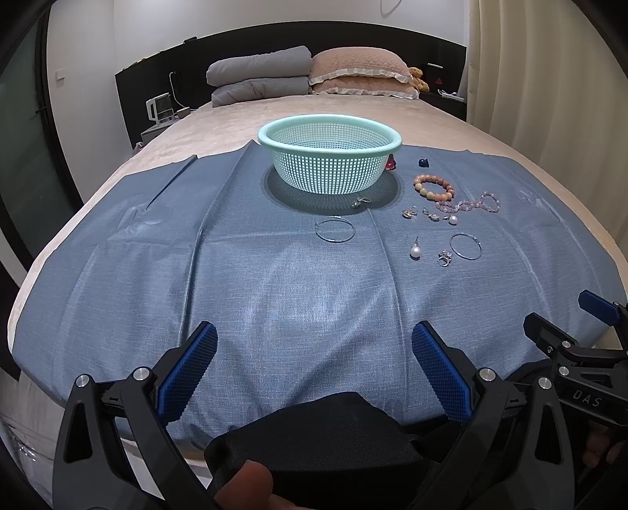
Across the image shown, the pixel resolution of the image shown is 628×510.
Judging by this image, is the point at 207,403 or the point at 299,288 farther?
the point at 299,288

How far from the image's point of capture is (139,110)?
4.513 ft

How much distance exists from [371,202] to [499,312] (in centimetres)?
21.2

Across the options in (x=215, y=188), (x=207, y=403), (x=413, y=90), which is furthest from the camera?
(x=413, y=90)

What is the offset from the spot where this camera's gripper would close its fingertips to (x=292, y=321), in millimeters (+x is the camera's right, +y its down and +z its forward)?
(-18, 21, 69)

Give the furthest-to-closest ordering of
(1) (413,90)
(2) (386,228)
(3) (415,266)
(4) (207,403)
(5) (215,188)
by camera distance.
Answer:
(1) (413,90) > (5) (215,188) > (2) (386,228) > (3) (415,266) > (4) (207,403)

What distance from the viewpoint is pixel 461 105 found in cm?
132.4

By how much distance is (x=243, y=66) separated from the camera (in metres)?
1.03

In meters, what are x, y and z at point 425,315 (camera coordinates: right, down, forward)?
(0.099, 0.053, 0.194)

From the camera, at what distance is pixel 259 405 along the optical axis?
15.6 cm

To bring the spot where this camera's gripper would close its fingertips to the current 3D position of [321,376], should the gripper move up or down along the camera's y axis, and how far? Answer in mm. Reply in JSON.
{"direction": "down", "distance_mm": 59}

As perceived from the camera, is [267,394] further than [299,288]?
No

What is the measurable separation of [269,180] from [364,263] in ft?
0.69

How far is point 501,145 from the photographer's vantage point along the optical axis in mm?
621

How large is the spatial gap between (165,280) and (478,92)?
1964 millimetres

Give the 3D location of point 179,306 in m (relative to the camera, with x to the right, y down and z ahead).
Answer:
(-0.128, 0.049, 0.203)

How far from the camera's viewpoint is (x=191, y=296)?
212 millimetres

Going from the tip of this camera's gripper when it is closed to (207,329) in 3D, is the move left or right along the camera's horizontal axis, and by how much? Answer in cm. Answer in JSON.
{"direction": "left", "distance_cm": 4.8}

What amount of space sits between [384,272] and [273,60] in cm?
143.5

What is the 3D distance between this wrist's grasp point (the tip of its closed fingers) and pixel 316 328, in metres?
0.07

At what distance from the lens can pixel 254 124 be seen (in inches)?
25.88

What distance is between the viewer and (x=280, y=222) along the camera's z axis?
0.925 feet

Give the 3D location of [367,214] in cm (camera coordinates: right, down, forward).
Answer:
(6.7, -5.0, 29.2)

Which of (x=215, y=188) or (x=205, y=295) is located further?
(x=215, y=188)

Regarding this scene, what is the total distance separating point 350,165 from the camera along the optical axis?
270 mm

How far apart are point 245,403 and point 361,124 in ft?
1.41

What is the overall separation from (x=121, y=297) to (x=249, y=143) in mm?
377
